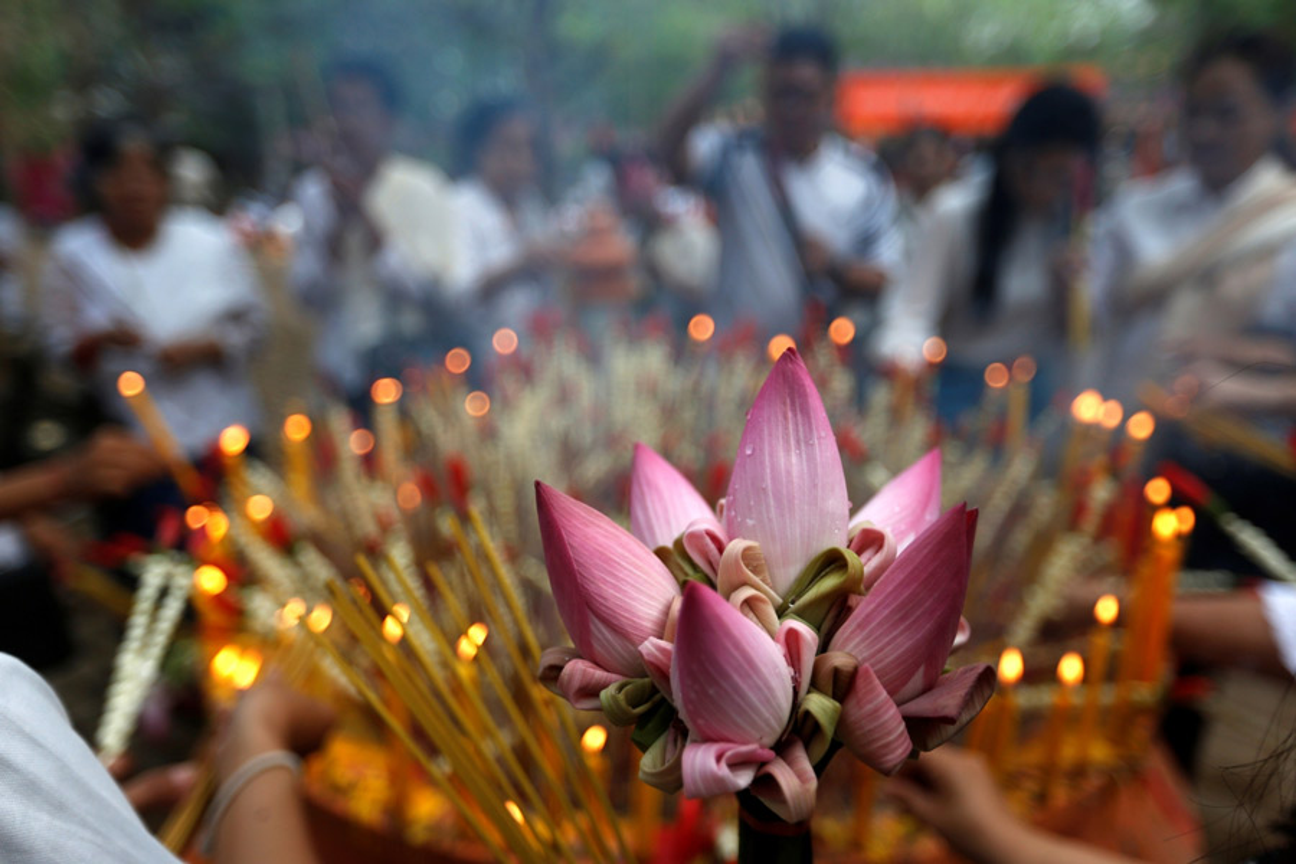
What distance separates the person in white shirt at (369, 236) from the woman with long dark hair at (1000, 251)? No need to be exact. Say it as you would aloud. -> five feet
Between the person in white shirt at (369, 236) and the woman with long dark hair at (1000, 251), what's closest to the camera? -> the woman with long dark hair
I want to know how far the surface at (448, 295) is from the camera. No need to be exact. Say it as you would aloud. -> nine feet
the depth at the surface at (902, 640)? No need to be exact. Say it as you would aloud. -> two feet
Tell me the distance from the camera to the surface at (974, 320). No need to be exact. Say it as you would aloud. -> seven feet
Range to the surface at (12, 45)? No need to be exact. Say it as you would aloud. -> eight feet
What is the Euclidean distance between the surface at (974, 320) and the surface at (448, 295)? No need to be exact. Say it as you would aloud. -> five feet
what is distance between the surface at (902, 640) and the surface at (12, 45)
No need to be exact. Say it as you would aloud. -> nine feet
